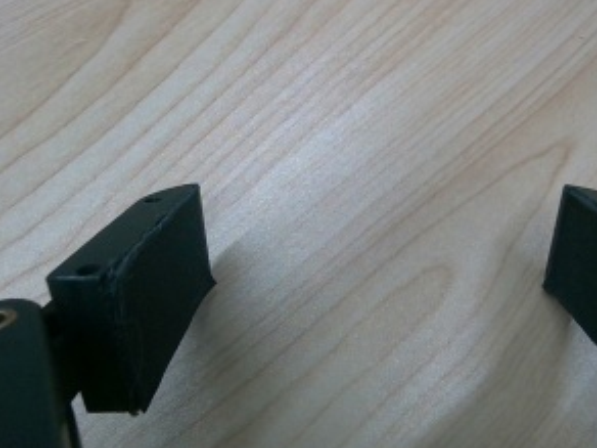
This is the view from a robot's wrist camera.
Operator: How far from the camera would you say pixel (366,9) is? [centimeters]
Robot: 13.9 centimeters
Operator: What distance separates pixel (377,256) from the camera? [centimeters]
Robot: 10.7 centimeters
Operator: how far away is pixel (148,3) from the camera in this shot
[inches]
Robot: 5.9 inches
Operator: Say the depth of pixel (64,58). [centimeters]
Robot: 14.2 centimeters
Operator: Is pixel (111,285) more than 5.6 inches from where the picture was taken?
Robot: no
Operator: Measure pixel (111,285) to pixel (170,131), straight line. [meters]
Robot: 0.072 meters
